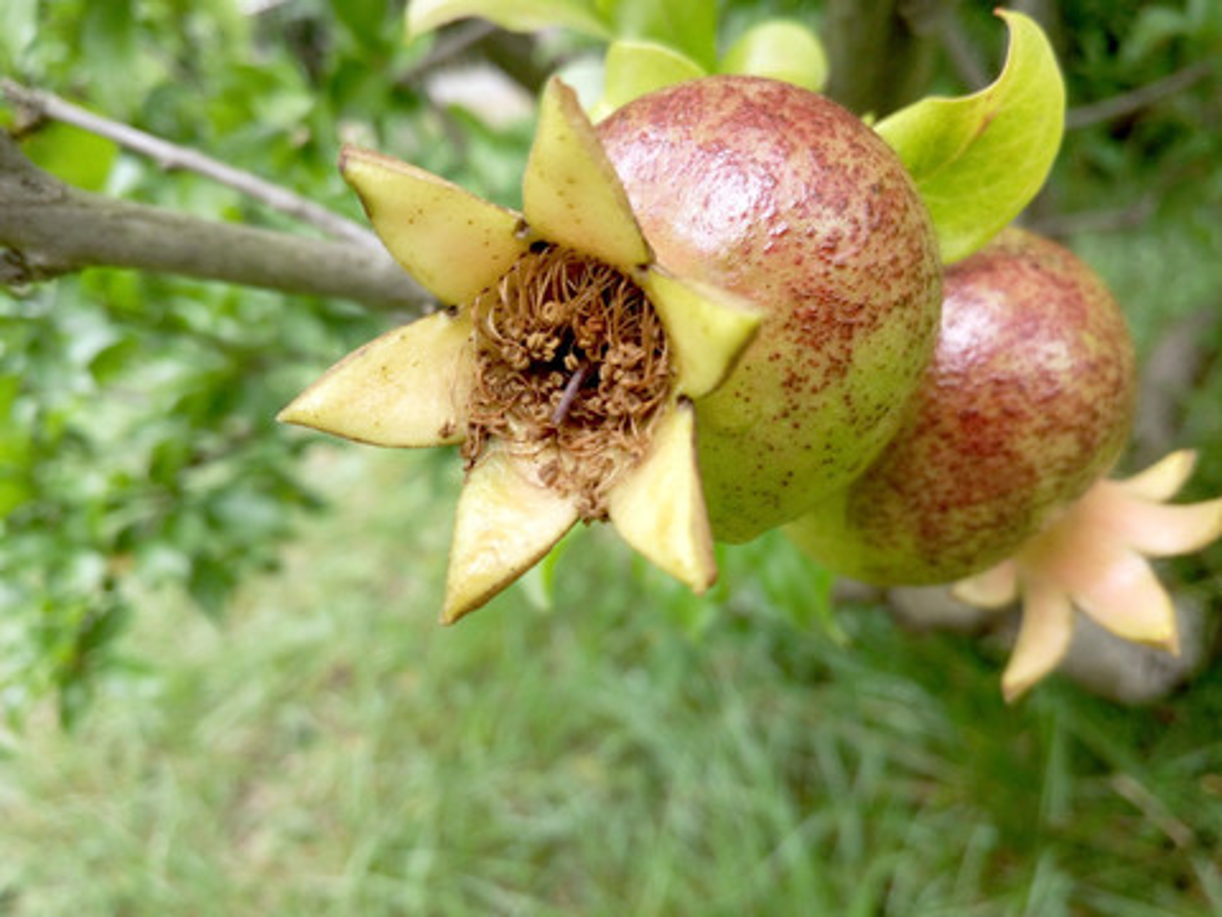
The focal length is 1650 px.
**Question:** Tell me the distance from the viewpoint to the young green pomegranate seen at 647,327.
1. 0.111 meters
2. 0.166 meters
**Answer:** 2. 0.166 meters

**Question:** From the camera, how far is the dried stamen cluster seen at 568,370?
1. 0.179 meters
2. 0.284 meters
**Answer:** 1. 0.179 meters

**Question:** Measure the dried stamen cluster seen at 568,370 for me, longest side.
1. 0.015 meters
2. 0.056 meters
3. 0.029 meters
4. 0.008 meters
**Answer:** 3. 0.029 meters

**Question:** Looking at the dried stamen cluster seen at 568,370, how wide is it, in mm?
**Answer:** 20 millimeters.

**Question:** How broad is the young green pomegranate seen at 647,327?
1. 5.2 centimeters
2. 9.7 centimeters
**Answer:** 1. 5.2 centimeters

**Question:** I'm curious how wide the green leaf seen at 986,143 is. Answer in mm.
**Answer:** 18 millimeters.

